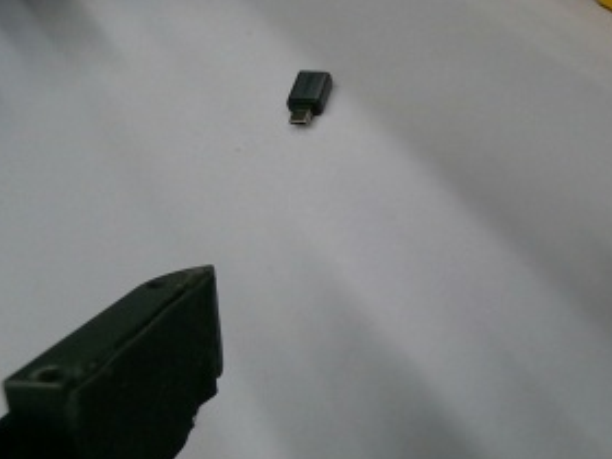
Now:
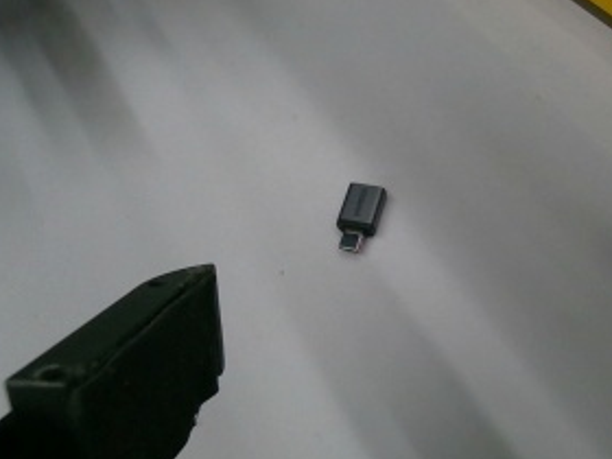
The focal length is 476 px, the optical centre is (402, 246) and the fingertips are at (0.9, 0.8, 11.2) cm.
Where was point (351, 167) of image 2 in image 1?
[299, 63]
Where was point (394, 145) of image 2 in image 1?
[339, 46]
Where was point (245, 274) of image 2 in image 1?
[204, 154]
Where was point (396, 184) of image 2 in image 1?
[341, 75]
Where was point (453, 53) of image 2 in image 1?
out of view
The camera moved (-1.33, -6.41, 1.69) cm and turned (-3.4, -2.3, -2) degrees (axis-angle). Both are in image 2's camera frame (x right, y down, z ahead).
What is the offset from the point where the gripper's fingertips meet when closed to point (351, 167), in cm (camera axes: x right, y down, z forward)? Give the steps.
Match in image 1: (299, 63)
Lens distortion: small
With the camera's turn undone = (299, 63) rotated by (3.4, 2.3, 2) degrees = (324, 28)
Shift in y = 28 - 167 = -139 px
Pixels from centre = 28 - 246 = -218 px
Depth = (focal length · move down - pixels from centre · move ahead) / shift = (476 · (-6.41) - (-218) · 1.69) / (-139) = (-3051.16 - (-368.42)) / (-139) = -2682.74 / (-139) = 19.3 cm
Right of the camera = (x - centre x) · depth / focal length = (351 - 402) · 19.3 / 476 = -2.1 cm
Down from the camera = (y - centre y) · depth / focal length = (167 - 246) · 19.3 / 476 = -3.2 cm
From the fingertips = (right, down, depth) - fingertips = (-2.1, -3.2, 19.3) - (0.9, 0.8, 11.2) = (-3.0, -4.0, 8.1) cm
Between the fingers? no
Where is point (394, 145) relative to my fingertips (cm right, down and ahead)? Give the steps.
Match in image 1: (339, 46)
Lens distortion: small
With the camera's turn undone = (339, 46) rotated by (3.4, 2.3, 2) degrees = (365, 11)
Shift in y = 11 - 145 = -134 px
Pixels from centre = 11 - 246 = -235 px
Depth = (focal length · move down - pixels from centre · move ahead) / shift = (476 · (-6.41) - (-235) · 1.69) / (-134) = (-3051.16 - (-397.15)) / (-134) = -2654.01 / (-134) = 19.8 cm
Right of the camera = (x - centre x) · depth / focal length = (394 - 402) · 19.8 / 476 = -0.3 cm
Down from the camera = (y - centre y) · depth / focal length = (145 - 246) · 19.8 / 476 = -4.2 cm
From the fingertips = (right, down, depth) - fingertips = (-0.3, -4.2, 19.8) - (0.9, 0.8, 11.2) = (-1.2, -5.0, 8.6) cm
Between the fingers? no
